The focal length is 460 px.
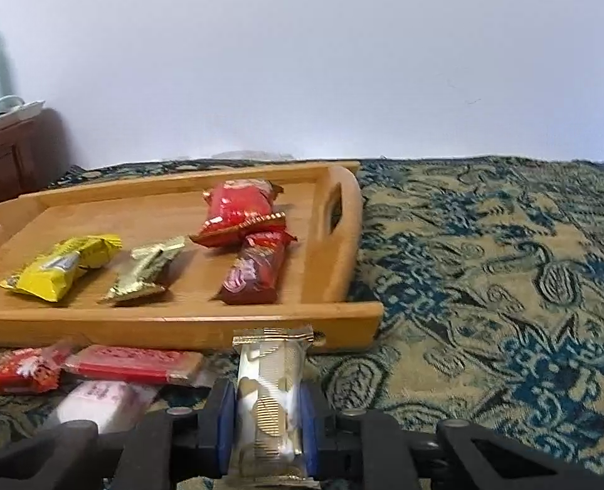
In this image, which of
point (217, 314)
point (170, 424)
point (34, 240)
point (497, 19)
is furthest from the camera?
point (497, 19)

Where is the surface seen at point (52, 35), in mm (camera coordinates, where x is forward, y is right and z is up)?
(633, -398, 353)

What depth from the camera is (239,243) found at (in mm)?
317

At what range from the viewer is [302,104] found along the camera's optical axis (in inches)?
25.34

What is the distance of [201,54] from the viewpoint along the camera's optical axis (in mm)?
630

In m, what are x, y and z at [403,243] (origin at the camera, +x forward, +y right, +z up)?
(0.331, 0.073, 0.002)

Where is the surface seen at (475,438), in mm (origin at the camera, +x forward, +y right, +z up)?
(80, 34, -37)

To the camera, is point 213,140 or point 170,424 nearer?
point 170,424

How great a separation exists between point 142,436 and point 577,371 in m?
0.208

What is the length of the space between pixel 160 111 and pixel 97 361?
0.551 metres

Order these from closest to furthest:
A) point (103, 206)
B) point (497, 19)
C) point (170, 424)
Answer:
point (170, 424), point (103, 206), point (497, 19)

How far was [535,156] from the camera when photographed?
0.620 meters

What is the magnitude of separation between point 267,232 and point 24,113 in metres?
0.553

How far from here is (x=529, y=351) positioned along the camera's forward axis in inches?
8.59

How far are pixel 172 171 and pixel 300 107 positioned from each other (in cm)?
20.4

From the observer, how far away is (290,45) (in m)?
0.610

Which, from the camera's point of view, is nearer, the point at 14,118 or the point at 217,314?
the point at 217,314

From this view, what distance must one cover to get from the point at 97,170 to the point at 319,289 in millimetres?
530

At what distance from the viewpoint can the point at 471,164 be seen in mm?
528

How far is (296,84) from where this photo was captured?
63.2cm

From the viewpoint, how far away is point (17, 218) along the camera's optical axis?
422 millimetres

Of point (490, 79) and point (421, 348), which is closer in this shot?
point (421, 348)

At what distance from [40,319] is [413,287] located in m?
0.218
